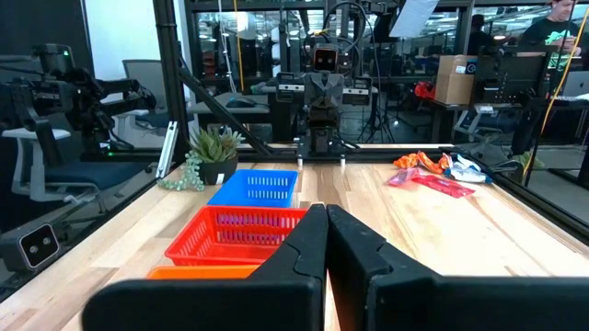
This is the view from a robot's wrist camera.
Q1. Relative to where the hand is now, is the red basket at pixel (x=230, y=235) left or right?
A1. left

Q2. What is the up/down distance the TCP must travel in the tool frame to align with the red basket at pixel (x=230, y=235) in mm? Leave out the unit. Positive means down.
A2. 183

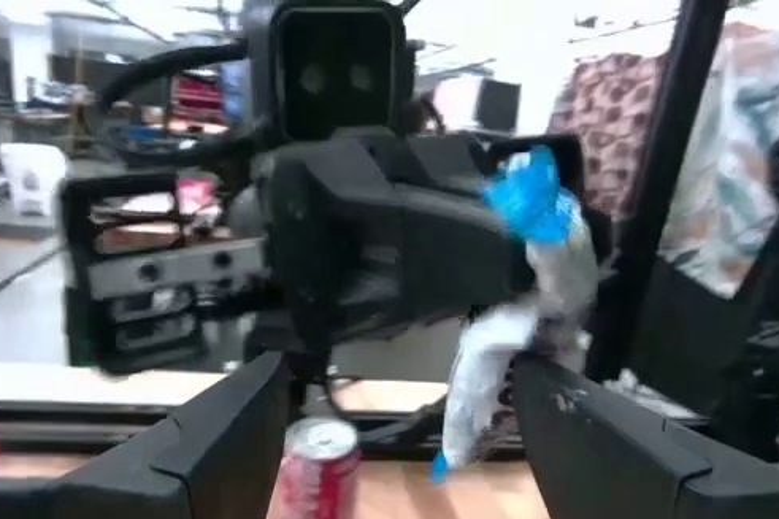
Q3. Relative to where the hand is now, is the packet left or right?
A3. right

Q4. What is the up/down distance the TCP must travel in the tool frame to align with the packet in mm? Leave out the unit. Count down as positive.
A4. -11

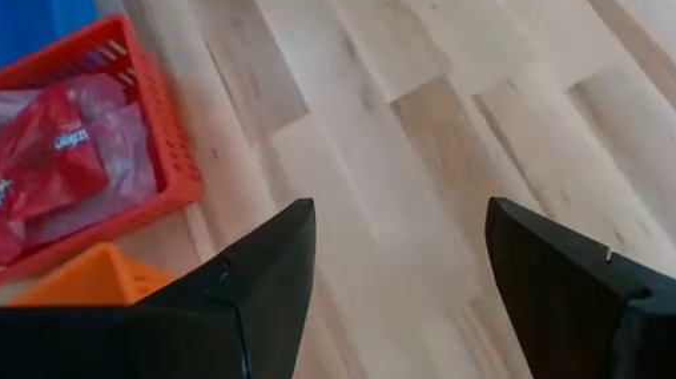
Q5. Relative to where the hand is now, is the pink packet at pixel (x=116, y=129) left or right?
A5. left

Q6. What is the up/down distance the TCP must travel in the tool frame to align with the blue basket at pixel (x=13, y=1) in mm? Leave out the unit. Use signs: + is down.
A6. -43

